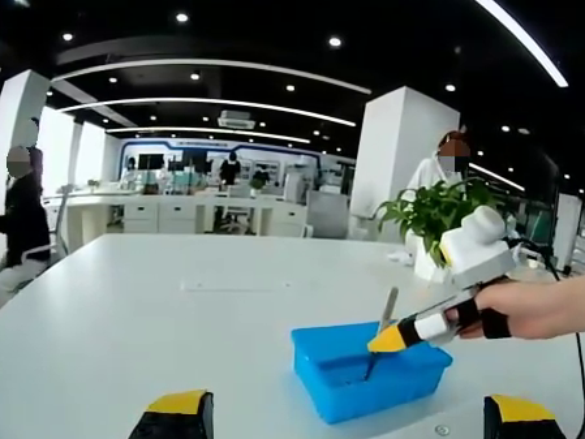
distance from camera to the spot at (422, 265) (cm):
77.5
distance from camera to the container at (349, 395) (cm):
21.4
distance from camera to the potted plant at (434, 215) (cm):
69.5
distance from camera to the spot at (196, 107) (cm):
490.3
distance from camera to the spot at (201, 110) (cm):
503.1
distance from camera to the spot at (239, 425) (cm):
21.3
